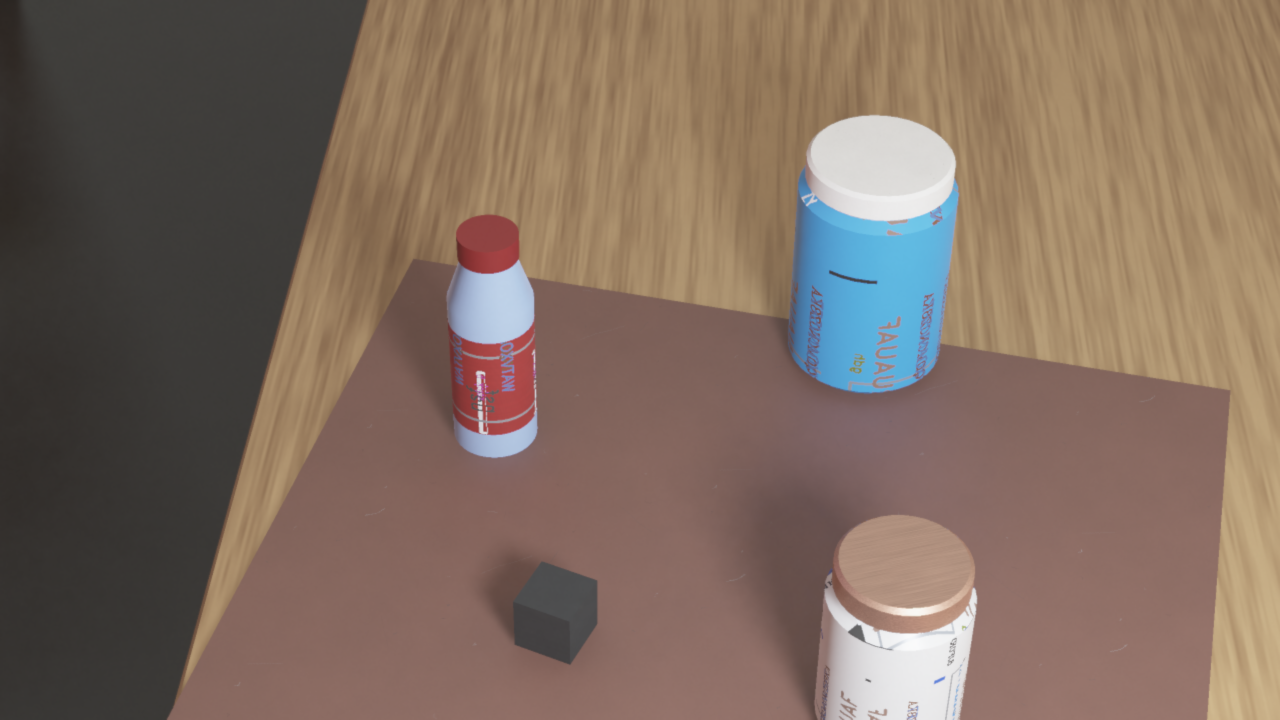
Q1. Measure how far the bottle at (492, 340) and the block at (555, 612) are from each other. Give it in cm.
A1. 15 cm

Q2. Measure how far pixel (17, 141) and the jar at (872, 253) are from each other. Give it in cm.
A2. 152 cm

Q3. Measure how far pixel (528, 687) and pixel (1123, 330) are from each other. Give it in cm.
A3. 41 cm

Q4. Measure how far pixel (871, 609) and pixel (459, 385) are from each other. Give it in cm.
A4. 28 cm

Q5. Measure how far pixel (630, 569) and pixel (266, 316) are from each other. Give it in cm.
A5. 117 cm

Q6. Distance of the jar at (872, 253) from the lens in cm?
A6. 111 cm

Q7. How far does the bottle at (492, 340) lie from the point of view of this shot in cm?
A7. 109 cm

